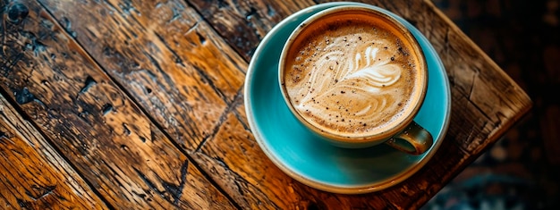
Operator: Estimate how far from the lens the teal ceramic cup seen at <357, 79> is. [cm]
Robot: 56.2
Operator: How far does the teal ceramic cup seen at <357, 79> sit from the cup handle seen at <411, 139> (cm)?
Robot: 5.5
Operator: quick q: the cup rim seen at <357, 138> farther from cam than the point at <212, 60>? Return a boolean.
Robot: false
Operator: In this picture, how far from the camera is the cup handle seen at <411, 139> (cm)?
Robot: 54.5
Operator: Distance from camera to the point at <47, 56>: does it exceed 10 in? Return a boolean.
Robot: true
